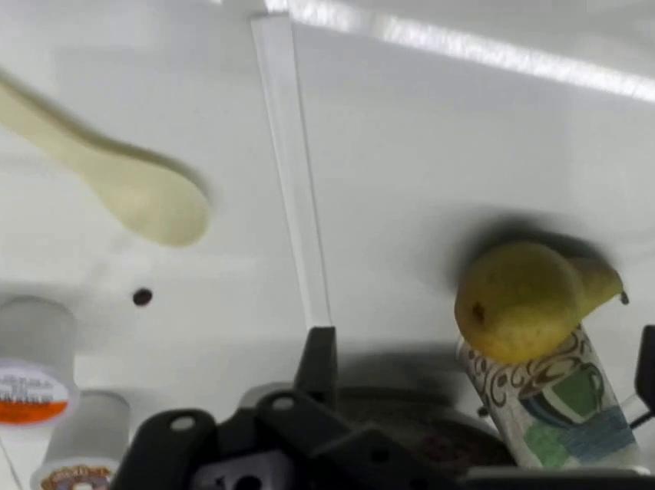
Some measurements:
Looking at the pear @ (531, 290), how wide is it? A rough figure will do. 6 centimeters
Camera distance of the pear @ (531, 290)? A rough figure will do. 28 centimeters
